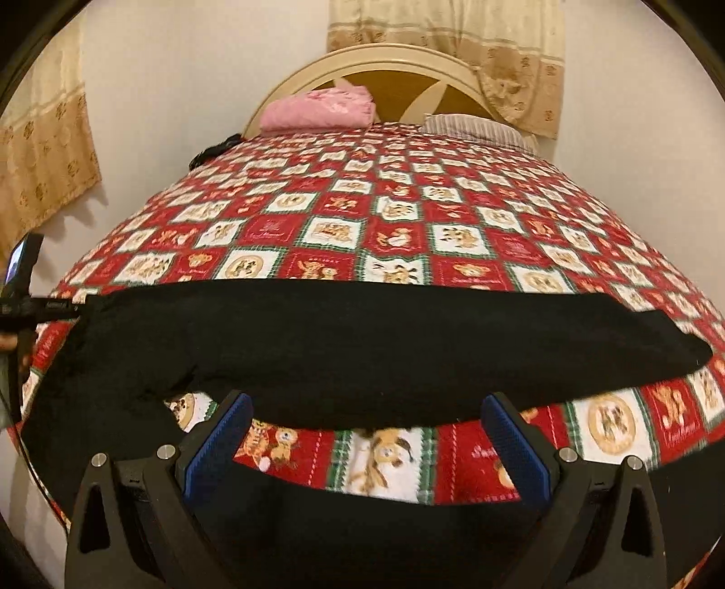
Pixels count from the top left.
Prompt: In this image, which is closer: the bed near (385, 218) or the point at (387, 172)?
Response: bed near (385, 218)

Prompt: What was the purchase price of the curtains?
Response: The photo cannot show that.

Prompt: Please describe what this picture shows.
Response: The picture shows a bed with a red and white patterned cover, black fabric spread across it, and two gripper fingers with blue pads in the foreground.

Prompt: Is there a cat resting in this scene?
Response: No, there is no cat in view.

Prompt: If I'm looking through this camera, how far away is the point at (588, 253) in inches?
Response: 14.6

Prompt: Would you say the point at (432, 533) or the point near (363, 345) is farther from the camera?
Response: point near (363, 345)

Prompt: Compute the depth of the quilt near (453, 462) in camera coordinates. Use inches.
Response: 5.9

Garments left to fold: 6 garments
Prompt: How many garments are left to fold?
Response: There are 6 garments left to fold.

